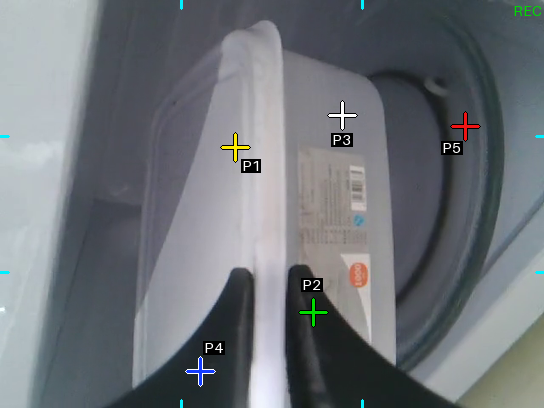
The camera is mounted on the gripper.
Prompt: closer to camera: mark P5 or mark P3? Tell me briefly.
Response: Closer: mark P3

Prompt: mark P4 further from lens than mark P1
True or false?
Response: false

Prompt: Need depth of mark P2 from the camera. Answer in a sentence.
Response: The camera is 3.6 inches from mark P2.

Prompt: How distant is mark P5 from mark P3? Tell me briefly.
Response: About 3.9 inches apart.

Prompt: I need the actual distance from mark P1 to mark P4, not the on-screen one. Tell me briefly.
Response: 3.2 inches or so.

